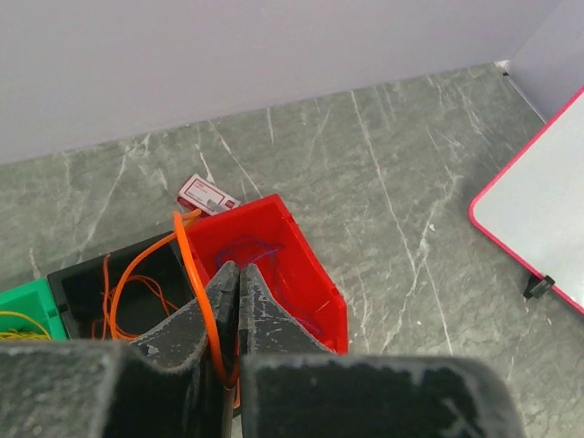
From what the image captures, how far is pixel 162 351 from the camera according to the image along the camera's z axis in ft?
0.237

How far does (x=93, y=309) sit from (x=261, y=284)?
346 millimetres

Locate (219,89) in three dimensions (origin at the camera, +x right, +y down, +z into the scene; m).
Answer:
(-0.095, -0.169, 0.557)

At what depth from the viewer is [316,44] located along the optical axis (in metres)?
0.572

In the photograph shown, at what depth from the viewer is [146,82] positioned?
489mm

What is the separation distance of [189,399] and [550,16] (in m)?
0.944

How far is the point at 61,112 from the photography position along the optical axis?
0.465m

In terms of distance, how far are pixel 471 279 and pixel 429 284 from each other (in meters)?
0.064

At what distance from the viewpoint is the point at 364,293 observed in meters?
0.528

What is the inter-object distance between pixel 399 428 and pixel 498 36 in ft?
2.882

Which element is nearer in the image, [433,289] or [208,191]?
[208,191]

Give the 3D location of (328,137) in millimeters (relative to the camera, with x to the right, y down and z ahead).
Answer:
(52, -118, 633)

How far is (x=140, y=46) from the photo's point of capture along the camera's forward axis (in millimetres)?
446

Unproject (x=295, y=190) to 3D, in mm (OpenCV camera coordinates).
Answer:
(4, -38, 573)

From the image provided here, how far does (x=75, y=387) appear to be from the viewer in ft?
0.102

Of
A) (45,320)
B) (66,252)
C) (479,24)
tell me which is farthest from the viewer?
(479,24)

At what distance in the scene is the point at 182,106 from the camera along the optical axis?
21.66 inches

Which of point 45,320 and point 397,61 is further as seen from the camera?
point 397,61

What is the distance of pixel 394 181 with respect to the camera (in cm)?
62.6

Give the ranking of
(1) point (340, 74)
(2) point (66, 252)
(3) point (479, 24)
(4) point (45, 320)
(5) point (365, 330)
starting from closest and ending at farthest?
(4) point (45, 320), (2) point (66, 252), (5) point (365, 330), (1) point (340, 74), (3) point (479, 24)

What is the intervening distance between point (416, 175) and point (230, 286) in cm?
56.8

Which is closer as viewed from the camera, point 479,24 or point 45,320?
point 45,320

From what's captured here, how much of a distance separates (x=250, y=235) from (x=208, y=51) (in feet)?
0.722
